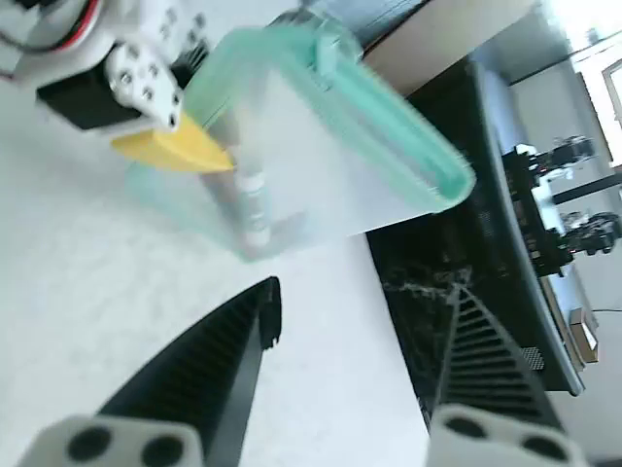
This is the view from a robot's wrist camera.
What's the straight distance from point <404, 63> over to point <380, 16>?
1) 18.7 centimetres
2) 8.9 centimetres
1) 18.7 centimetres
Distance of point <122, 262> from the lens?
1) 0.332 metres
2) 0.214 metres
1) 0.332 metres
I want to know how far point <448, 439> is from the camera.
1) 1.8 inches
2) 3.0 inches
2) 3.0 inches
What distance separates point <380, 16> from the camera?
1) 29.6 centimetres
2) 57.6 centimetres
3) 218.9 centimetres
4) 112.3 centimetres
4) 112.3 centimetres
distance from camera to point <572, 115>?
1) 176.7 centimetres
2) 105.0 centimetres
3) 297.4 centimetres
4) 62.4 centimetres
1) 176.7 centimetres
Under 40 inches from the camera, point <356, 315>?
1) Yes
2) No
1) Yes
